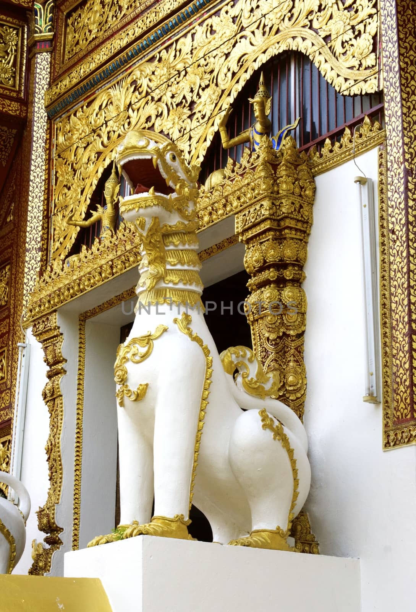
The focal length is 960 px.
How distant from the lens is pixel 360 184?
3.91 metres

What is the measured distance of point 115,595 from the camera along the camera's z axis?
3.10m

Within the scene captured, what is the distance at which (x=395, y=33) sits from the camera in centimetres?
395

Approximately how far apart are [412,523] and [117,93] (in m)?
3.39

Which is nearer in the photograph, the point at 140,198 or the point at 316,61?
the point at 140,198

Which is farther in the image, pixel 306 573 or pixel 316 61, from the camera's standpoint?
pixel 316 61

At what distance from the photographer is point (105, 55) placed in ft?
19.5

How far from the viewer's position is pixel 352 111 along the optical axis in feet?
13.9

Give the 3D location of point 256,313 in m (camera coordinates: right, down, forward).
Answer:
(0.21, 0.03, 4.15)

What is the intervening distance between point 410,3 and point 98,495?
3.21m

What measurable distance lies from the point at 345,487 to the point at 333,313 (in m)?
0.73

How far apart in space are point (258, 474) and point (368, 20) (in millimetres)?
2079

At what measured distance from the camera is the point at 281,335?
407 centimetres

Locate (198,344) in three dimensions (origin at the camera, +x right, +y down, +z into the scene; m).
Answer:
(-0.04, 0.14, 3.48)

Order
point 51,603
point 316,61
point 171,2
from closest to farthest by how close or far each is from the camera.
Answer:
point 51,603, point 316,61, point 171,2

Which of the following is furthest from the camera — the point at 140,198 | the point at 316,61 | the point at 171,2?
the point at 171,2

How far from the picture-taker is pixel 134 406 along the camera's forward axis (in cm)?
339

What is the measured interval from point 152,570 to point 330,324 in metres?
1.40

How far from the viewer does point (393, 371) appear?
11.8ft

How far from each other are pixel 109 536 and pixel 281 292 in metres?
1.40

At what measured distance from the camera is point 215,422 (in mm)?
3455

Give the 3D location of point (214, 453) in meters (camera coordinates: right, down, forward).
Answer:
(0.02, 0.53, 3.44)

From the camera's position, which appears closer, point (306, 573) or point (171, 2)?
point (306, 573)
